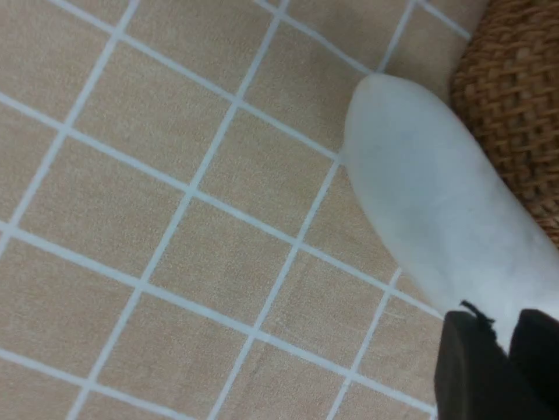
distance from camera to the spot at (x=258, y=395)? Use a full sentence.

The z-distance from the camera to the spot at (x=258, y=395) is 21.1 centimetres.

Distance from camera to the spot at (x=485, y=339): does it exceed 6 centimetres?

yes

For this image, is the spot at (x=508, y=181) less than 40 centimetres away from the camera?

yes

Checking: how far is the spot at (x=247, y=377) from my camera right now? Use a full sentence.

The spot at (x=247, y=377) appears at a camera distance of 21.0 centimetres.

Straight-line distance, the spot at (x=485, y=339) to the spot at (x=193, y=25)? Use a full sentence.

The real-world distance between the spot at (x=485, y=339) and the spot at (x=193, y=25) is approximately 16.0 centimetres.

Give me the range from the camera to the spot at (x=445, y=382). Use a full sentence.

The picture puts the spot at (x=445, y=382) at a depth of 10.6 centimetres.

The spot at (x=193, y=25) is how far from the camera? Use a full sentence.

The camera is separated from the spot at (x=193, y=25) by 20.4 centimetres.

Less than 43 centimetres between the lens and the spot at (x=264, y=145)?

yes

